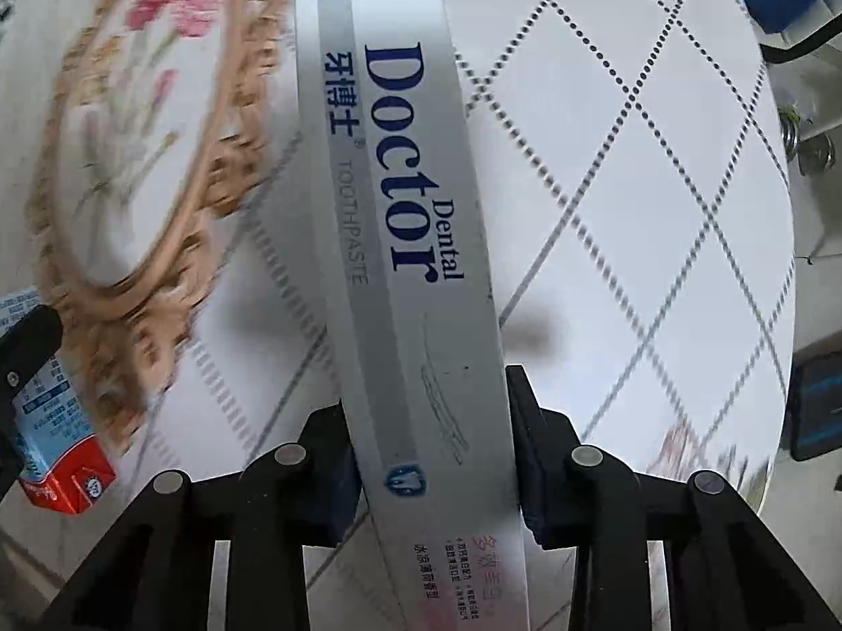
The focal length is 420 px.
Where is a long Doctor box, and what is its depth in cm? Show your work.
Position in the image: (401, 239)
Edges: (328, 331), (494, 306)
Span in the image = √((494 − 328)² + (331 − 306)²) = 168 px
True span ≈ 3.1 cm
Depth = focal length × true span / span in the image = 420 × 3.1 / 168 = 7.8 cm
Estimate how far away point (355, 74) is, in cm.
7.3
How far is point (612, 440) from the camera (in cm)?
15.8
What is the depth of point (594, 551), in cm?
5.2
